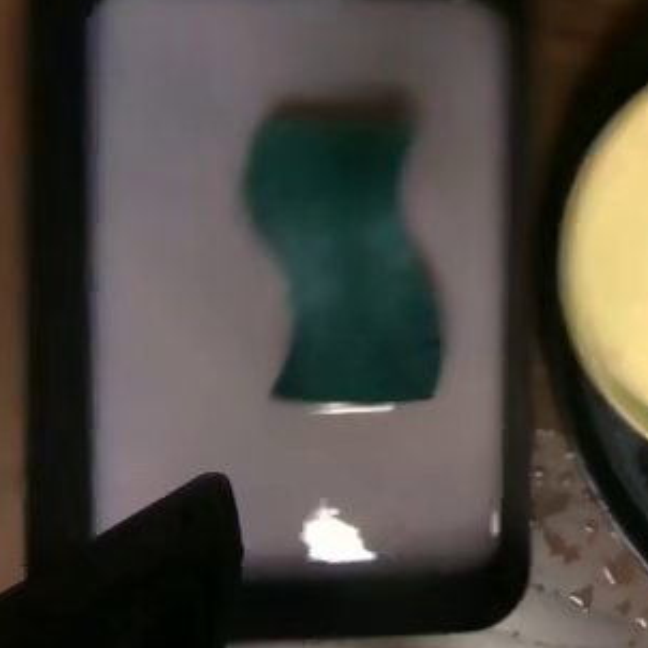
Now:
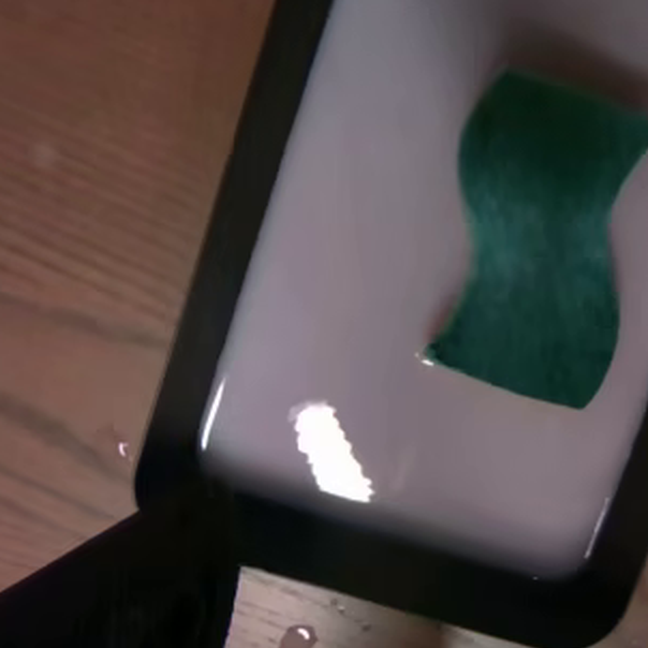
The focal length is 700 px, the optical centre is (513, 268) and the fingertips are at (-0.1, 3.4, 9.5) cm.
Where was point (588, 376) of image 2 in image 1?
[424, 366]
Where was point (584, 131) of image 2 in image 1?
[351, 155]
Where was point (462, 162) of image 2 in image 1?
[256, 219]
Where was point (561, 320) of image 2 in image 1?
[379, 327]
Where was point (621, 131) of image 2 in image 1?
[384, 144]
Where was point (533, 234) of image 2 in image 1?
[331, 258]
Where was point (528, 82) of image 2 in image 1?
[287, 129]
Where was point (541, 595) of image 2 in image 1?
[463, 583]
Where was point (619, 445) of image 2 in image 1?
[490, 419]
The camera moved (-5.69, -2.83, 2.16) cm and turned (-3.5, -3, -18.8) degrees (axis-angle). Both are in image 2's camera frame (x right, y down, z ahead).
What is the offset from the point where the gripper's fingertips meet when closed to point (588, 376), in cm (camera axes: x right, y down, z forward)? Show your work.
Same point in image 1: (424, 366)
Lens distortion: small
Without the rotation = (424, 366) rotated by (3.5, 3, 18.8) degrees = (441, 295)
Shift in x = 441 - 588 = -147 px
Pixels from centre = 441 - 513 = -72 px
Depth = (focal length * move right - pixels from centre * move ahead) / shift = (700 * (-5.69) - (-72) * 2.16) / (-147) = (-3983 - (-155.52)) / (-147) = -3827.48 / (-147) = 26.0 cm
Right of the camera = (x - centre x) * depth / focal length = (588 - 513) * 26.0 / 700 = 2.8 cm
Down from the camera = (y - centre y) * depth / focal length = (376 - 268) * 26.0 / 700 = 4.0 cm
From the fingertips = (right, down, depth) - fingertips = (2.8, 4.0, 26.0) - (-0.1, 3.4, 9.5) = (2.9, 0.6, 16.5) cm
Between the fingers? no
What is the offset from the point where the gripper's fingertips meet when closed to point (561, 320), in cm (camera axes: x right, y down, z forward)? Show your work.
Same point in image 1: (379, 327)
Lens distortion: small
Without the rotation = (379, 327) rotated by (3.5, 3, 18.8) degrees = (411, 245)
Shift in x = 411 - 561 = -150 px
Pixels from centre = 411 - 513 = -102 px
Depth = (focal length * move right - pixels from centre * move ahead) / shift = (700 * (-5.69) - (-102) * 2.16) / (-150) = (-3983 - (-220.32)) / (-150) = -3762.68 / (-150) = 25.1 cm
Right of the camera = (x - centre x) * depth / focal length = (561 - 513) * 25.1 / 700 = 1.7 cm
Down from the camera = (y - centre y) * depth / focal length = (320 - 268) * 25.1 / 700 = 1.9 cm
From the fingertips = (right, down, depth) - fingertips = (1.7, 1.9, 25.1) - (-0.1, 3.4, 9.5) = (1.8, -1.5, 15.6) cm
Between the fingers? no
